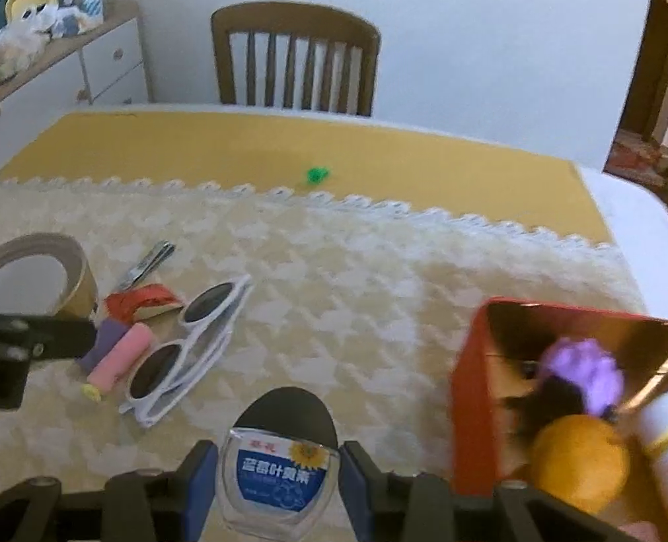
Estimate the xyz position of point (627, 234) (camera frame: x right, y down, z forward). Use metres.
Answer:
(0.307, -0.047, 0.448)

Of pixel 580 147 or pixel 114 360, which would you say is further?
pixel 580 147

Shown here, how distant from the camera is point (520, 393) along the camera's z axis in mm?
291

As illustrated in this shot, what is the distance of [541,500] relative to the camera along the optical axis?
7.9cm

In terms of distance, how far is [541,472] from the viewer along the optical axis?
212mm

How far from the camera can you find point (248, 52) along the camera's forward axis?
1137mm

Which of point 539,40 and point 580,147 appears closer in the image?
point 539,40

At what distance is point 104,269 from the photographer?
35.8 centimetres

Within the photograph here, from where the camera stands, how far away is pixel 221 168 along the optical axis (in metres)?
0.473

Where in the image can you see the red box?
(615, 428)

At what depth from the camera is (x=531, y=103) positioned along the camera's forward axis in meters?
1.160

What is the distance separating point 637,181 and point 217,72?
214.4 cm

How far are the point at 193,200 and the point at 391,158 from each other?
20.6 centimetres

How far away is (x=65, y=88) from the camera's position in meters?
0.836

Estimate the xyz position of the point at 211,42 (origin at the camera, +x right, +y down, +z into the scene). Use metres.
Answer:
(-0.297, -0.599, 1.145)

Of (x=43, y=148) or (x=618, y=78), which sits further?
(x=618, y=78)

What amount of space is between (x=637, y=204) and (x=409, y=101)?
80.7cm

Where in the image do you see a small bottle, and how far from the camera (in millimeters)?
(276, 481), 129 millimeters

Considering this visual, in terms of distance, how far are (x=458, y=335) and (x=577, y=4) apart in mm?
1079
